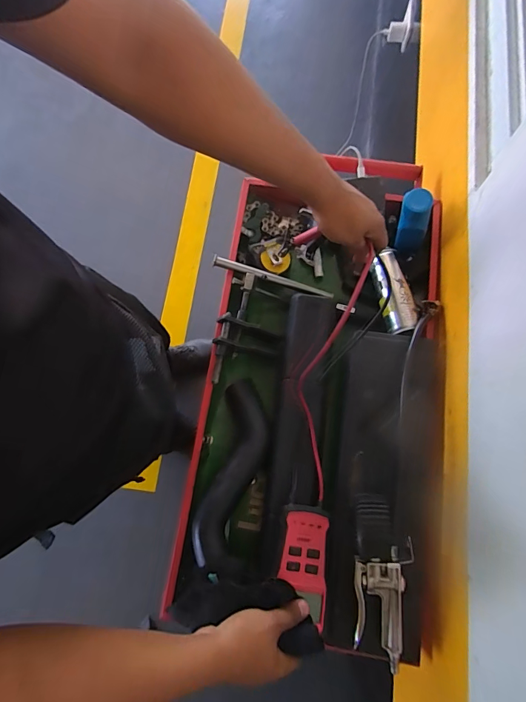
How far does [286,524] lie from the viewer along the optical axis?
0.506 meters

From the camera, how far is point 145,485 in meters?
1.244

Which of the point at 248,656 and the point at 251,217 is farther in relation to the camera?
the point at 251,217

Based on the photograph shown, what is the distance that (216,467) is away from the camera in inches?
24.53

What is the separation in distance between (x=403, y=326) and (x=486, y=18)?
0.514 meters

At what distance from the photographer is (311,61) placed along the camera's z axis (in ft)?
5.945

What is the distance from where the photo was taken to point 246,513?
60.6cm

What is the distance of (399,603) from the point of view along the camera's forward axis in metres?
0.476

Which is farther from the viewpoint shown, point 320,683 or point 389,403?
point 320,683

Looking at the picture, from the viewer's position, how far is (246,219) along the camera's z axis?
69.7 centimetres

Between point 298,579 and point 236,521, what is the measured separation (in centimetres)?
13.7

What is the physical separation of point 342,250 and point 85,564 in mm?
939

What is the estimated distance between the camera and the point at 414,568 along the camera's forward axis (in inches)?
20.08

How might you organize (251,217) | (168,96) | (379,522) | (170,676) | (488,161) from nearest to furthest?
1. (168,96)
2. (170,676)
3. (379,522)
4. (488,161)
5. (251,217)

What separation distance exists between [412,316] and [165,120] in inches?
17.33

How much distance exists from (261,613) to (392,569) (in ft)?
0.551

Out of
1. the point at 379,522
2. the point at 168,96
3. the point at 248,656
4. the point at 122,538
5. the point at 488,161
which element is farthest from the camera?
the point at 122,538

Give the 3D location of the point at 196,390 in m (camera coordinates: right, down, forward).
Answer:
(-0.221, 0.132, 1.295)

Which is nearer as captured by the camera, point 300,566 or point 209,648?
point 209,648

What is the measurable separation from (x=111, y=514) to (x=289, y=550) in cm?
75.6

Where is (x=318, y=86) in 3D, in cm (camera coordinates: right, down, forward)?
(26.0, -123.6, 181.7)

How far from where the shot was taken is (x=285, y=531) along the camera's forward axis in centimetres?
50.5

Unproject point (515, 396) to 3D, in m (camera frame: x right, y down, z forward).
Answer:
(0.386, 0.070, 0.593)
